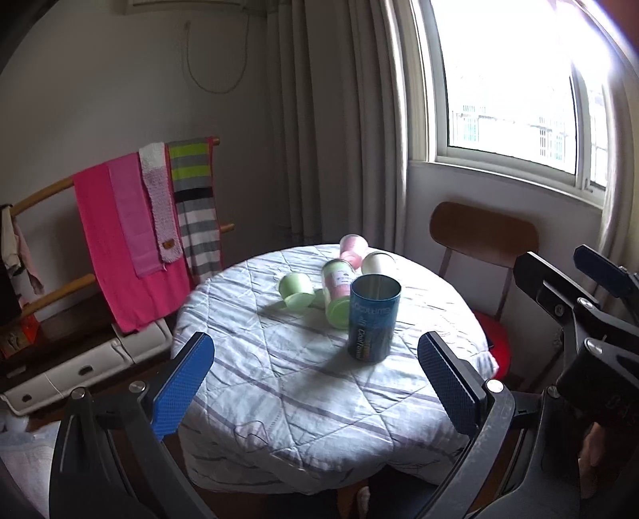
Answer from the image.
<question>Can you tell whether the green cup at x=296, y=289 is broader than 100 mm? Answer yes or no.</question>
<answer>No.</answer>
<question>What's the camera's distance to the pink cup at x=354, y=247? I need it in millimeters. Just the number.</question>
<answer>546</answer>
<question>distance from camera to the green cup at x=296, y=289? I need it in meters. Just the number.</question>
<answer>0.417</answer>
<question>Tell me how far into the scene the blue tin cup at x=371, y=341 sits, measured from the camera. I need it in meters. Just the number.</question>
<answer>0.295</answer>
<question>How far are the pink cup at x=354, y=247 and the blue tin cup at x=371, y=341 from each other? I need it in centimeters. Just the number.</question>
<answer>28.5</answer>
